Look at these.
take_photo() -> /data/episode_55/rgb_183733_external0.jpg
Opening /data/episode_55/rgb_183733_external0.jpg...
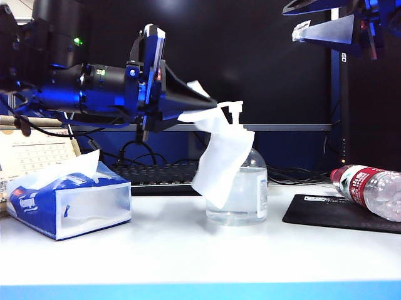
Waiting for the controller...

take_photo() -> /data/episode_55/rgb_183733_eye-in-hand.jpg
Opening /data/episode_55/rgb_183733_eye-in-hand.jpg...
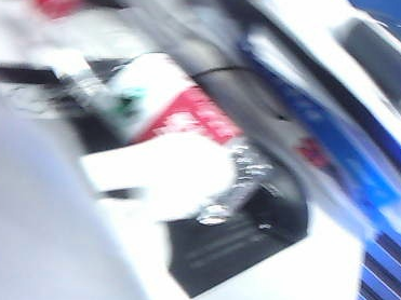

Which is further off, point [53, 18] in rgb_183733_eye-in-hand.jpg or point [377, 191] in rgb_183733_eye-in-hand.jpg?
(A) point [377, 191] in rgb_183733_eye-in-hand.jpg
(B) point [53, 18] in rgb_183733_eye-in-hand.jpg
A
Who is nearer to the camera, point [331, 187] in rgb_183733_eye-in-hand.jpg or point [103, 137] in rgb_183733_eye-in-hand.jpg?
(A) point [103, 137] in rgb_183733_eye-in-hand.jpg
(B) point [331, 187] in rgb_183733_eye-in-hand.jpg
A
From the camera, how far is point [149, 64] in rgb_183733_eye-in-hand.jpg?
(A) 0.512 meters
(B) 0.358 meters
B
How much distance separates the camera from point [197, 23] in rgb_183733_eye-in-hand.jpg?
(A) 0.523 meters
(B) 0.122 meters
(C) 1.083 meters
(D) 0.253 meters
A
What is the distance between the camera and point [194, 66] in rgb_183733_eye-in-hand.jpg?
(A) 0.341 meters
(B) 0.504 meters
B
